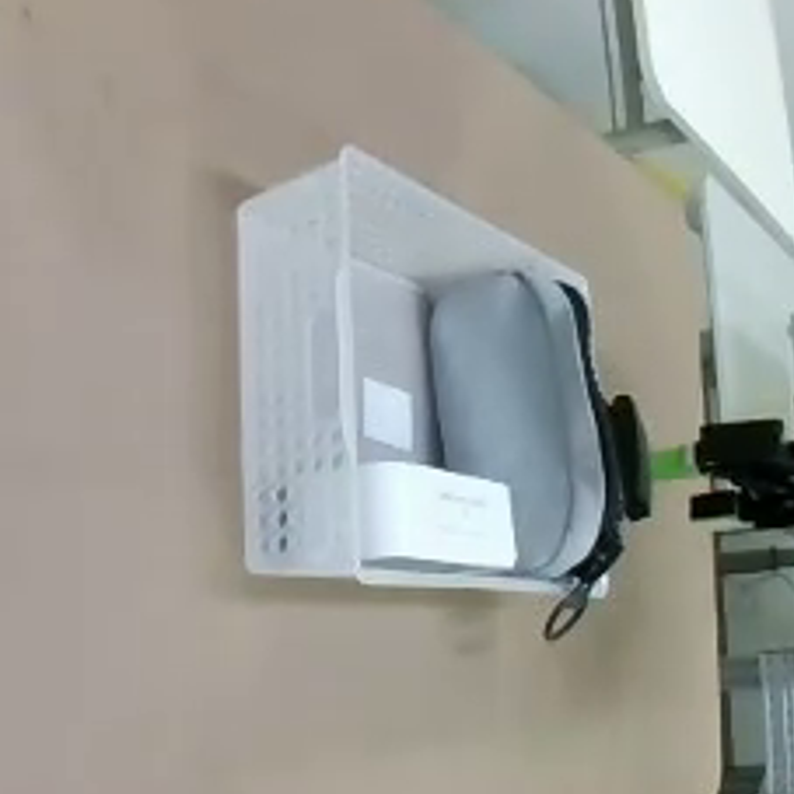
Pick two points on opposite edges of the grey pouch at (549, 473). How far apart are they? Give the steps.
Real span ~ 20.2 cm
Edges: (476, 278), (592, 586)
Apparent span = sqrt((592 - 476)**2 + (586 - 278)**2) = 329 px
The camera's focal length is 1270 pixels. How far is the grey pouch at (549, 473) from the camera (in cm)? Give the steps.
Distance from the camera = focal length * real span / apparent span = 1270 * 20.2 / 329 = 78.0 cm
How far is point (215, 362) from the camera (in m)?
0.62
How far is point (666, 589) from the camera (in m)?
1.09
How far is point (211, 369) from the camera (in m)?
0.62
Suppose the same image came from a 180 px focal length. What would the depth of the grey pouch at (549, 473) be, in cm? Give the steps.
Distance from the camera = focal length * real span / apparent span = 180 * 20.2 / 329 = 11.1 cm
